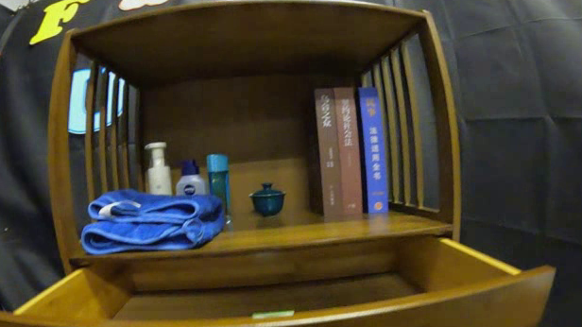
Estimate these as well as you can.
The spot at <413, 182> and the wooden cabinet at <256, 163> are 13.4 inches apart.
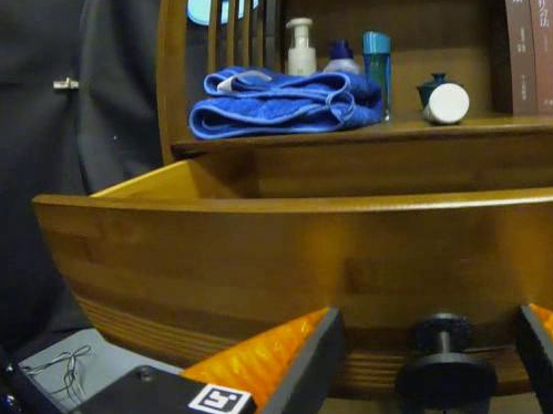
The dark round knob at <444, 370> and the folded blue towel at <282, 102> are 11.3 inches apart.
